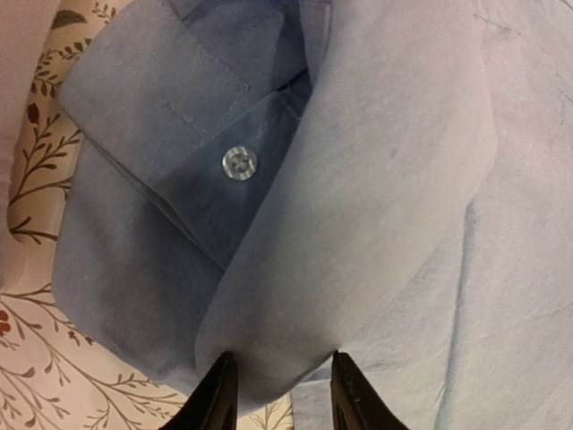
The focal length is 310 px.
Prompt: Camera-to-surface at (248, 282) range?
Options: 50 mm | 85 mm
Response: 85 mm

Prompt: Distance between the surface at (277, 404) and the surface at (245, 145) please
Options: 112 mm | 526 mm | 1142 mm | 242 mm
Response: 112 mm

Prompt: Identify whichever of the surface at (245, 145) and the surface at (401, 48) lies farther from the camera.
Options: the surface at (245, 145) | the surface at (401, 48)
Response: the surface at (245, 145)

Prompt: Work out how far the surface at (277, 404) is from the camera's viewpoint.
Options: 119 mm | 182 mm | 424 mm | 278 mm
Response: 119 mm

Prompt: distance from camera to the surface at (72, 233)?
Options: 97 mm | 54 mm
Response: 97 mm

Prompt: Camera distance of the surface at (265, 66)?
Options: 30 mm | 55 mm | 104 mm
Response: 104 mm

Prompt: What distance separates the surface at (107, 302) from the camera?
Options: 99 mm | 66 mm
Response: 99 mm

